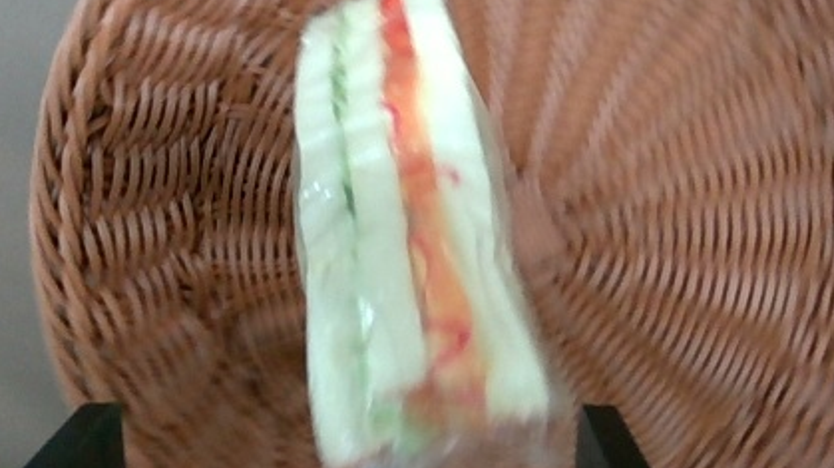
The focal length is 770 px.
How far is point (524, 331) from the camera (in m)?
0.17
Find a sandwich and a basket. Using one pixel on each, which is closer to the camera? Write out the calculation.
Sandwich: pixel (399, 259), depth ~ 17.5 cm
Basket: pixel (747, 62), depth ~ 25.6 cm
Depths: 17.5 < 25.6
Answer: sandwich
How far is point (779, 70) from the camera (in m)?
0.26
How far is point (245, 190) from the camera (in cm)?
26.9
